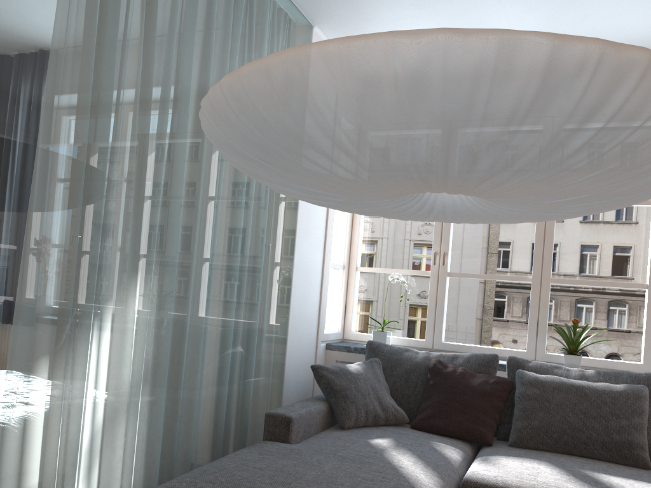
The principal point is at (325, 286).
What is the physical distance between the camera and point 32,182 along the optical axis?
1719 millimetres

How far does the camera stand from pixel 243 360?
296 cm

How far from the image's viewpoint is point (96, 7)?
190 cm

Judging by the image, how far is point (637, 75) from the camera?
101 cm

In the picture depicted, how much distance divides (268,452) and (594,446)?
1623mm

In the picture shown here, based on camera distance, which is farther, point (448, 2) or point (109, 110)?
point (448, 2)

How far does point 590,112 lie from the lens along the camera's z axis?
107 cm

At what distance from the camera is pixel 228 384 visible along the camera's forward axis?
284cm

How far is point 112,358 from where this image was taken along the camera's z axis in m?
2.08

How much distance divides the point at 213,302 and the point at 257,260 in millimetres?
440

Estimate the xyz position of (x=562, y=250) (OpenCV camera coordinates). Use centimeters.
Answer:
(2333, -356, 5523)

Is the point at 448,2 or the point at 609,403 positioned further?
the point at 448,2

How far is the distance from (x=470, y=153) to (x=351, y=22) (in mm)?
2527

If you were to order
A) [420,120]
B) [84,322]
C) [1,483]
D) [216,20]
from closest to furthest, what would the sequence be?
[420,120] < [1,483] < [84,322] < [216,20]

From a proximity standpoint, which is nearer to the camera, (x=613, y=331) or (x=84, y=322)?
(x=84, y=322)

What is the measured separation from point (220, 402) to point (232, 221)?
0.90m

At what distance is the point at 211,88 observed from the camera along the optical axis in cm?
136

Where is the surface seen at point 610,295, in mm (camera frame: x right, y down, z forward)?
(26543, 828, 52336)

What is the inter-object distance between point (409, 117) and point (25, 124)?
1213 millimetres

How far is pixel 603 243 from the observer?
174 feet

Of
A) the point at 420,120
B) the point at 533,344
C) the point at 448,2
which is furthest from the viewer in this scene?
the point at 533,344

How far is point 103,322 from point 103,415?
0.35 metres

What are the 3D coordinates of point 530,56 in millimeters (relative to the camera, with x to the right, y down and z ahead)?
(360, -404, 986)
